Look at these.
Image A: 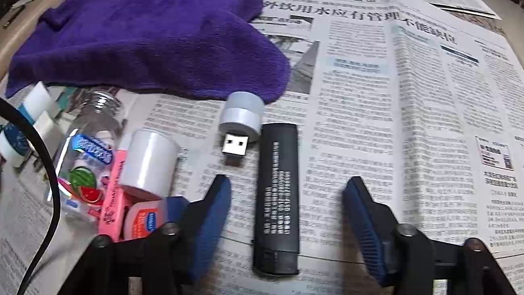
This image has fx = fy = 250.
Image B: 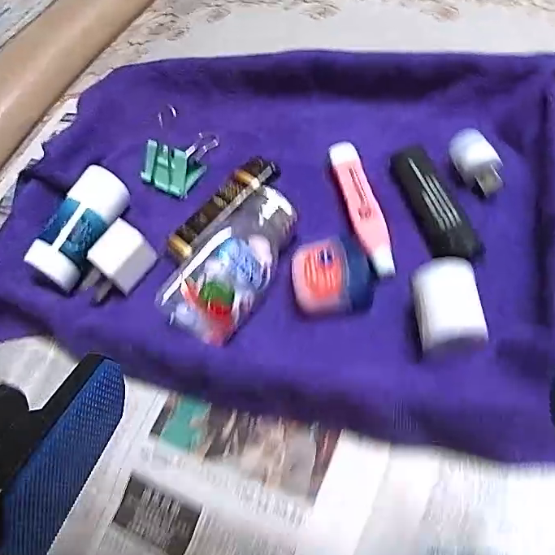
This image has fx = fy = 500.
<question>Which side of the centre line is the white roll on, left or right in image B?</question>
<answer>right</answer>
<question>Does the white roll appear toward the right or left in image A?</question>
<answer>left</answer>
